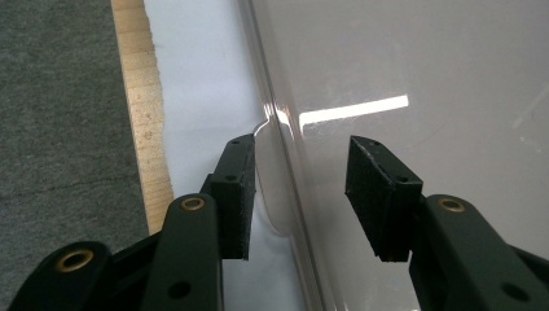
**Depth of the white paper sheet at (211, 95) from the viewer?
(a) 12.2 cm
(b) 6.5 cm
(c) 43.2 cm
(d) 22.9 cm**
a

